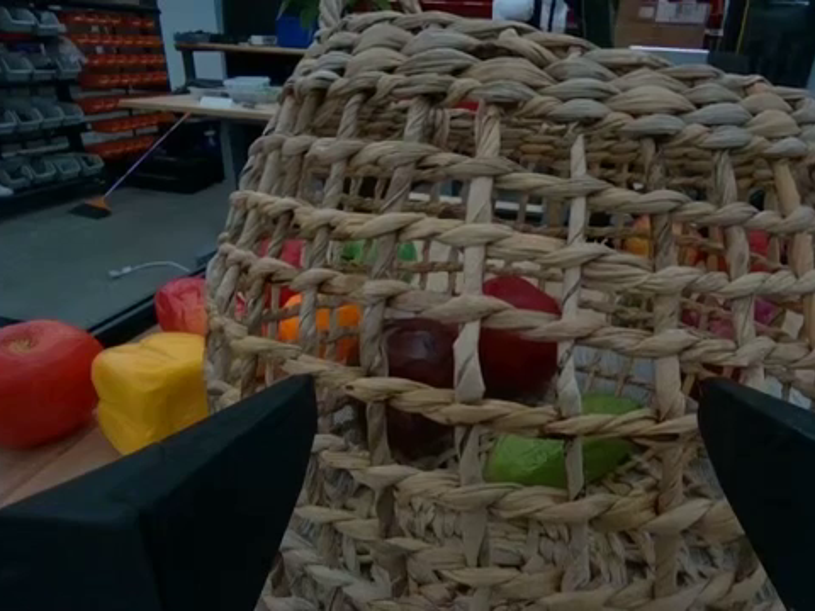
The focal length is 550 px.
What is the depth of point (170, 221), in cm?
352.8
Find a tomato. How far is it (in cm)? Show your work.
Position in the image: (21, 391)
Edges: (25, 323), (25, 447)
Size in pixels = 447 - 323 = 124 px
Physical size ≈ 7.6 cm
Distance = focal length · physical size / size in pixels = 550 · 7.6 / 124 = 33.7 cm
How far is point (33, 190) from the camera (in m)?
3.564
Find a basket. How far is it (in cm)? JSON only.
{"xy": [644, 133], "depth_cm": 14.0}
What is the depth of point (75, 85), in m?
3.764
